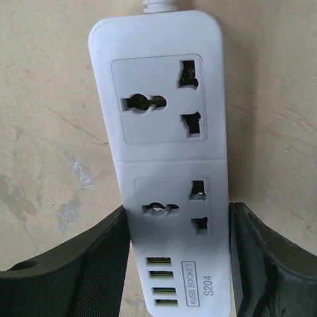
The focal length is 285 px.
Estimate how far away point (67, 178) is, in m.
0.18
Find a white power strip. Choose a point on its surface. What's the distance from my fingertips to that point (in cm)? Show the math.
Where the fingertips would meet: pixel (185, 207), depth ≈ 14.8 cm
White power strip: pixel (170, 152), depth ≈ 11.5 cm
Forward = object depth - fingertip depth = 11.5 - 14.8 = -3.3 cm
Right of the fingertips ≈ -0.4 cm
Down from the fingertips ≈ -2.8 cm
Straight-line distance = √(forward² + right² + down²) = √((-3.3)² + (-0.4)² + (-2.8)²) = 4.3 cm
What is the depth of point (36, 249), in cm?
22.6
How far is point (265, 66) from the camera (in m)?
0.13
